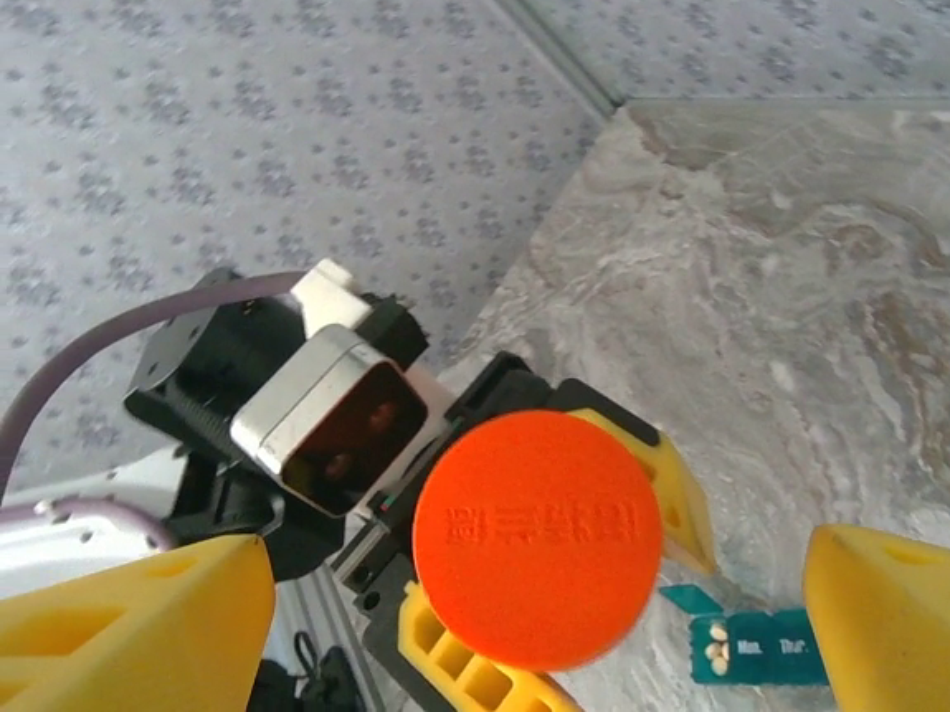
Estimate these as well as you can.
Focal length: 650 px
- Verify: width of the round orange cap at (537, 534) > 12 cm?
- No.
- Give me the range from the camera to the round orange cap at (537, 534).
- About 4.9 in.
